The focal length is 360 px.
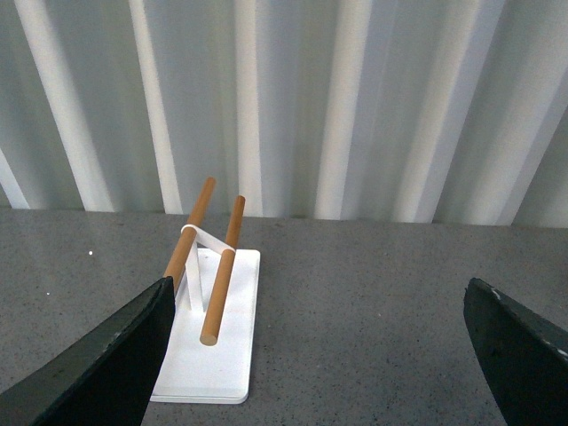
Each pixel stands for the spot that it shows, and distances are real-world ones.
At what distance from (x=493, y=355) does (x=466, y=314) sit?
0.046 feet

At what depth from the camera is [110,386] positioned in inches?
2.72

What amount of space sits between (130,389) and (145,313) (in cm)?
1.6

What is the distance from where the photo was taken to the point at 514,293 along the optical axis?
1.733 ft

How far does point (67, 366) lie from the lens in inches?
2.54

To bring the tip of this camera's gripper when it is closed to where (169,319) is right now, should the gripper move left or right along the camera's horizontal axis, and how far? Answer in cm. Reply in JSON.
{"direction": "left", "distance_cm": 4.0}

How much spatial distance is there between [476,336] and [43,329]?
0.499 m

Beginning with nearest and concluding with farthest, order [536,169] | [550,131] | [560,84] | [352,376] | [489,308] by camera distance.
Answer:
[489,308], [352,376], [560,84], [550,131], [536,169]

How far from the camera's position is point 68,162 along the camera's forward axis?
0.649 metres

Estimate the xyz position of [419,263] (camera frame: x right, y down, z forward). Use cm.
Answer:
(22.4, 7.4, 58.2)

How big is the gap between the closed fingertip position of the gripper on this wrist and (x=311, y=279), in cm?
43.9

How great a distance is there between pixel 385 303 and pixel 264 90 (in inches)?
14.30

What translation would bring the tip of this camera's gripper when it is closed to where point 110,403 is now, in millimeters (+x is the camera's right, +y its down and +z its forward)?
(-43, 15, -32)

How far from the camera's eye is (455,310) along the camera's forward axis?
1.614ft

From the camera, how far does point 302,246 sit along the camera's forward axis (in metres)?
0.606

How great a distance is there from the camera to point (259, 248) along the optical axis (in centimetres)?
59.9

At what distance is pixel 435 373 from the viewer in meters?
0.404

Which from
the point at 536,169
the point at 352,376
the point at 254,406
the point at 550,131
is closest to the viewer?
the point at 254,406

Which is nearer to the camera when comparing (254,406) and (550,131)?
(254,406)

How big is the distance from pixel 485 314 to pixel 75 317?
49.4 centimetres

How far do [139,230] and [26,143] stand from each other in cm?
25.7

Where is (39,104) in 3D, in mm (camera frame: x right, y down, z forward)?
(-415, -194, 596)

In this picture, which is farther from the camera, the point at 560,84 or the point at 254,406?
the point at 560,84

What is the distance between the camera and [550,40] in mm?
510

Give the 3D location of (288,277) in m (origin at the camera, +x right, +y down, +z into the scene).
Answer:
(0.008, 0.089, 0.536)

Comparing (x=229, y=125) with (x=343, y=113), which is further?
(x=229, y=125)

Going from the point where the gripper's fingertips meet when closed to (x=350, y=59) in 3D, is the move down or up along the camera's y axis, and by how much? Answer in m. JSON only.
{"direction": "up", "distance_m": 0.255}
